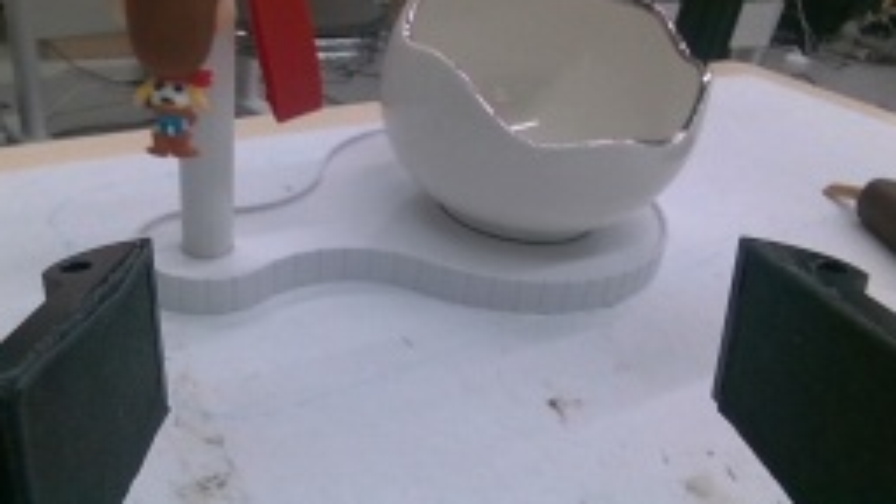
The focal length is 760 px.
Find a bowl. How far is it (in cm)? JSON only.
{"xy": [544, 103], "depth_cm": 37.9}
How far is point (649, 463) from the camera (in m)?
0.239
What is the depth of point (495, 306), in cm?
30.6
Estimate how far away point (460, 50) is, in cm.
35.4
